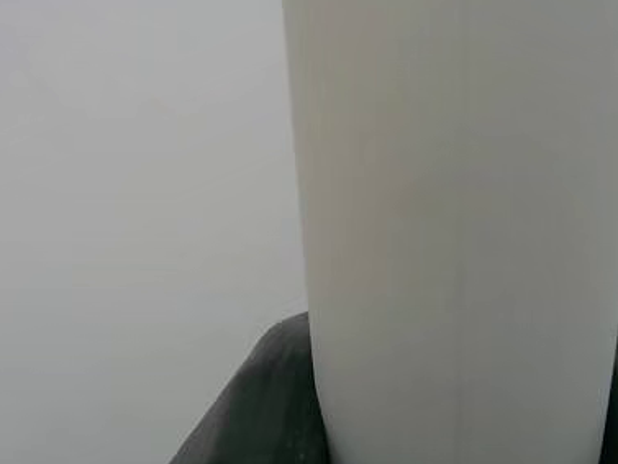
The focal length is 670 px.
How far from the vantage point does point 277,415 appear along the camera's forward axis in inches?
2.58

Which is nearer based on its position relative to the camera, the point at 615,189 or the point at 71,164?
the point at 615,189

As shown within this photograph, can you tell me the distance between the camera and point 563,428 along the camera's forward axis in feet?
0.20

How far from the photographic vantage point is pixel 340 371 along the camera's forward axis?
2.58 inches

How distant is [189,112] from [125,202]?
8.3cm

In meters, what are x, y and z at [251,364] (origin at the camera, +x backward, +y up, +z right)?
(-0.075, -0.015, -0.006)

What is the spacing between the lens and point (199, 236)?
1.816ft

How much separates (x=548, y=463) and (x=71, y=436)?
1.675 feet

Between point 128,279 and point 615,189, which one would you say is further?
point 128,279

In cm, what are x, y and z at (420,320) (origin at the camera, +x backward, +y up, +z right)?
(-5.9, -0.8, 1.0)

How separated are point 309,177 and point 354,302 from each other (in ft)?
0.04

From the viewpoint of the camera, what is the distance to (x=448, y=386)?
59mm

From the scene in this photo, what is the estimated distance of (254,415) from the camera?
0.07 meters

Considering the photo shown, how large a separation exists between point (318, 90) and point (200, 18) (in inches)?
19.10

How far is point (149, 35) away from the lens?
19.71 inches

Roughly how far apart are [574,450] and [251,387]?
0.110 feet

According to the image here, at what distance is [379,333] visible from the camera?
61 millimetres

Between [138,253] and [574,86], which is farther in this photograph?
[138,253]

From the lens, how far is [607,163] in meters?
0.06

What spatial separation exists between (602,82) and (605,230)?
0.01 meters

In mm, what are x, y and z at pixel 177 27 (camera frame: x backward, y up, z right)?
(-511, 146, -91)
